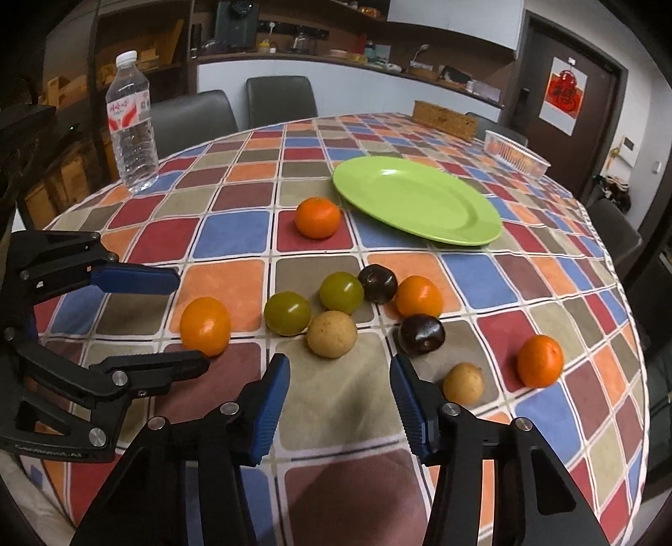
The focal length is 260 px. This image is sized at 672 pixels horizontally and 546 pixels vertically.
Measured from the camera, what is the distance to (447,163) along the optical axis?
478 millimetres

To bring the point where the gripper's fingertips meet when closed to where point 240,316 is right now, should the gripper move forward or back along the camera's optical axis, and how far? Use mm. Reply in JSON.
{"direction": "forward", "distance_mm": 37}

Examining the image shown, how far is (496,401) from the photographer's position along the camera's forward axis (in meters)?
0.141

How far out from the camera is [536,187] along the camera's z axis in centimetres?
56.0

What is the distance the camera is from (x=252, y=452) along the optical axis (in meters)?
0.063

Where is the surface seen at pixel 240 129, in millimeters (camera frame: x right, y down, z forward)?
(-435, -702, 920)

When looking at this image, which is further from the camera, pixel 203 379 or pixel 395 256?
pixel 395 256

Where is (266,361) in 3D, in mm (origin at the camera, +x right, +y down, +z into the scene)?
(-44, 43, 147)

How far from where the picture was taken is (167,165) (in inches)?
13.73

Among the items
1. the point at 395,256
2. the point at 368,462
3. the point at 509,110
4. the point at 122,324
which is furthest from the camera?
the point at 509,110

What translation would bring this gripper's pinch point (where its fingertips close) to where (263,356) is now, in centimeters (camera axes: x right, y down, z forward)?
(-4.7, 0.4, 1.9)

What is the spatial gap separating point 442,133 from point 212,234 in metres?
0.889

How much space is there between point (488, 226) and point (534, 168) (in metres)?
0.642

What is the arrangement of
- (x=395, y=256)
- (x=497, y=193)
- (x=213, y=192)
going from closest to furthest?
(x=395, y=256), (x=213, y=192), (x=497, y=193)

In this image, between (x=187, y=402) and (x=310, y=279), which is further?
(x=310, y=279)

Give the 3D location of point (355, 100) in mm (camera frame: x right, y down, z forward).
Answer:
(100, -1254, 1382)

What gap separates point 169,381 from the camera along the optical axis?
0.092 m

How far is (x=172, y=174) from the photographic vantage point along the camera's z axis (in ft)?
1.048

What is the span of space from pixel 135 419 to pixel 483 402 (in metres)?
0.219

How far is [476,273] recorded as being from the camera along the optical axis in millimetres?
228

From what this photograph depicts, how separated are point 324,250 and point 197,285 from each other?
11.0 cm

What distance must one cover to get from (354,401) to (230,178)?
1.043 ft

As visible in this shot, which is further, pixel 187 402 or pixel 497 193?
pixel 497 193

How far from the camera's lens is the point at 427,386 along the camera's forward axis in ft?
0.301

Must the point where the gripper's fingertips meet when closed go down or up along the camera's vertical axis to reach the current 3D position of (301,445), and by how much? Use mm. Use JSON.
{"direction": "down", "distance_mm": 44}

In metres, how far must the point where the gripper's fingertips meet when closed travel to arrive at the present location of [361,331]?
0.044

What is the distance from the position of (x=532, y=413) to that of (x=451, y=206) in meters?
0.268
